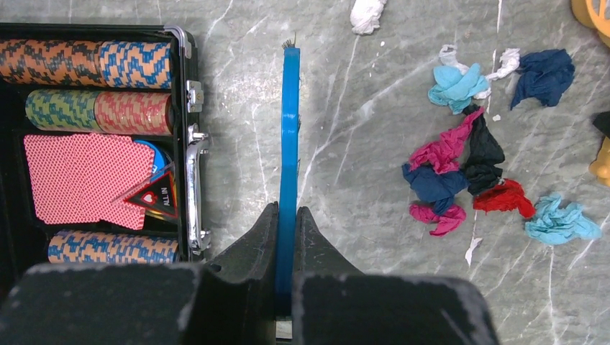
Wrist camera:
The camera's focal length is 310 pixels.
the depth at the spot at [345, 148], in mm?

309 mm

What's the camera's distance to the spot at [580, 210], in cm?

28.2 cm

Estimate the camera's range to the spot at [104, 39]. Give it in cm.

27.8 cm

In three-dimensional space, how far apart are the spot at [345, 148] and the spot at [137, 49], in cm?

20.7 cm

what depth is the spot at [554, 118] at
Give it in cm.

28.5 cm

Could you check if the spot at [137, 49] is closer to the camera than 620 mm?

Yes

